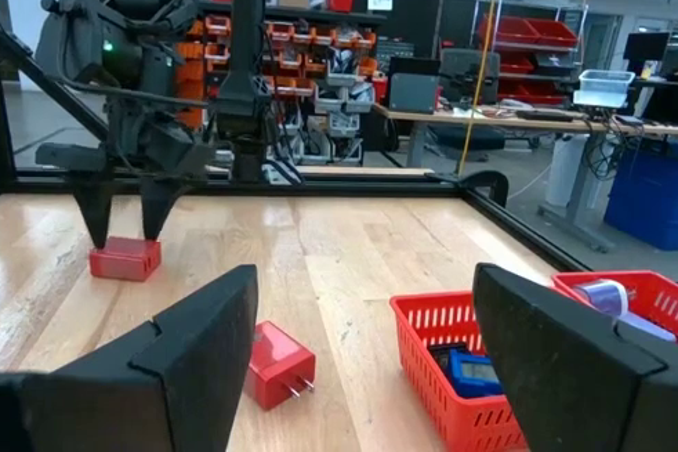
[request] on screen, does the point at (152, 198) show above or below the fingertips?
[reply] above
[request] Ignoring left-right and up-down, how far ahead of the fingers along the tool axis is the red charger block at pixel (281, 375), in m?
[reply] 0.150 m
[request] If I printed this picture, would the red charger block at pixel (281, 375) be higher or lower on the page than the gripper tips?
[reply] lower
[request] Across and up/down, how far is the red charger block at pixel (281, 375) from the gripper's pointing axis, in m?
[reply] 0.039 m left, then 0.161 m down
